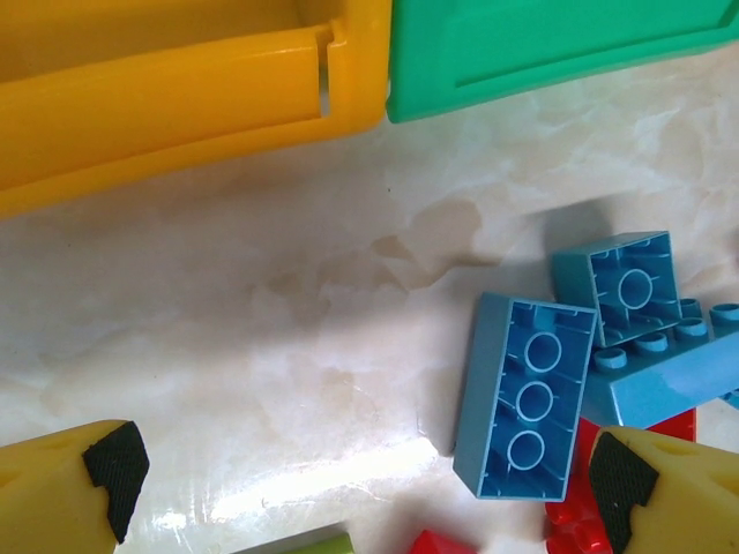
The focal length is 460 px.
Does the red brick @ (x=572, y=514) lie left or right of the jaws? right
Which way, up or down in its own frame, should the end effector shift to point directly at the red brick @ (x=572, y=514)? down
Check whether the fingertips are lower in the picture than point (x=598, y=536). no
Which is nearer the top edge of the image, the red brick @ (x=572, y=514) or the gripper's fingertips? the gripper's fingertips
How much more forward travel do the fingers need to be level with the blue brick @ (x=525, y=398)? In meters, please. 0.047
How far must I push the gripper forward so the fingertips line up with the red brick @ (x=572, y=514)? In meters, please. 0.036
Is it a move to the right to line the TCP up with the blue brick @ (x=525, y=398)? yes
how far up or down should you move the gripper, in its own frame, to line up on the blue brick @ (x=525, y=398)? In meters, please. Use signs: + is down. 0.028
